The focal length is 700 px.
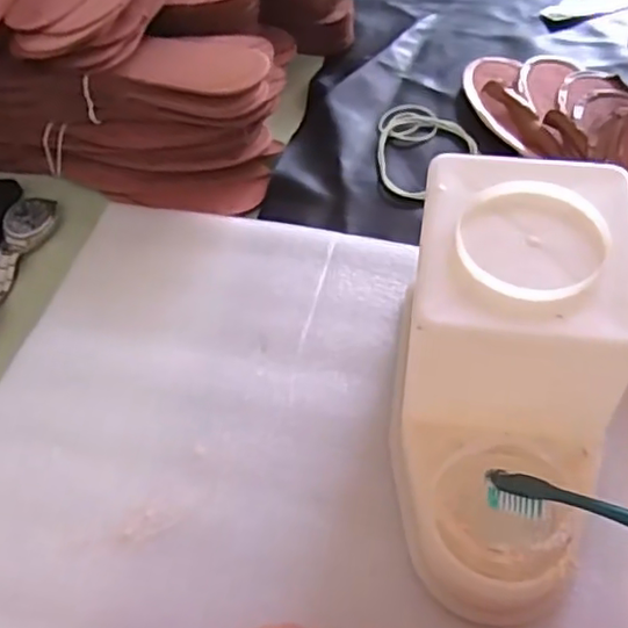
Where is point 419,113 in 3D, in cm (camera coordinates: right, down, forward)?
(8.3, -15.7, 55.2)

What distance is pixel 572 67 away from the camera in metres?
0.559

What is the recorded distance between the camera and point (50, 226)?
0.514 metres

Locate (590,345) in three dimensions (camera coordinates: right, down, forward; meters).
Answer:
(0.116, 0.013, 0.288)

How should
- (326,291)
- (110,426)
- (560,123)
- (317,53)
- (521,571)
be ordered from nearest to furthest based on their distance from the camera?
(521,571), (110,426), (326,291), (560,123), (317,53)

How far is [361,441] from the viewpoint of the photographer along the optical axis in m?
0.382

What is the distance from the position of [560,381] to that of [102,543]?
23.6 centimetres

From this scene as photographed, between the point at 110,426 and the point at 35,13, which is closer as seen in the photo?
the point at 110,426

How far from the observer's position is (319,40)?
590 mm

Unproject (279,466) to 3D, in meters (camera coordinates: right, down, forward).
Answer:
(-0.019, 0.082, 0.377)

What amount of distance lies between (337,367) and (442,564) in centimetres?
13.7

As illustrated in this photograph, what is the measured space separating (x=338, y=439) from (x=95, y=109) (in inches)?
11.74

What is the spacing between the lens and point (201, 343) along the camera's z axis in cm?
42.2

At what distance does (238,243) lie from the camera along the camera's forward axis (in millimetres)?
470

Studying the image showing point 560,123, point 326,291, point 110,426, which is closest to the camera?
point 110,426

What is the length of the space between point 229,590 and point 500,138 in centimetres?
36.8

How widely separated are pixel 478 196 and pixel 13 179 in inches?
14.95

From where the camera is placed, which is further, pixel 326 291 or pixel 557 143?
pixel 557 143

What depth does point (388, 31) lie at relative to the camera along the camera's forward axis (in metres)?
0.623

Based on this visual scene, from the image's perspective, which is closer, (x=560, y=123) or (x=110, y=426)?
(x=110, y=426)

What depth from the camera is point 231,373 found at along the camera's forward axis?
0.408 m

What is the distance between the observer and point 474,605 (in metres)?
0.302

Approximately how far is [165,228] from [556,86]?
0.319 m
